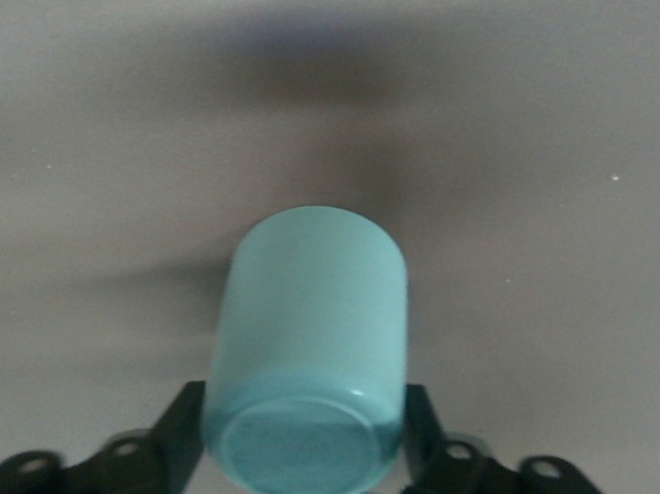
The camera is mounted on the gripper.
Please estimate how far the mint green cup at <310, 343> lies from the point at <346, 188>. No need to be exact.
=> ~0.07m
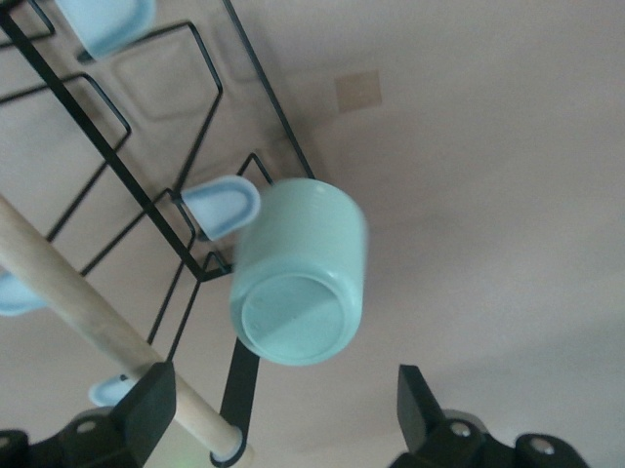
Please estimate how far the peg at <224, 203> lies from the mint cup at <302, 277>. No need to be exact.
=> ~0.06m
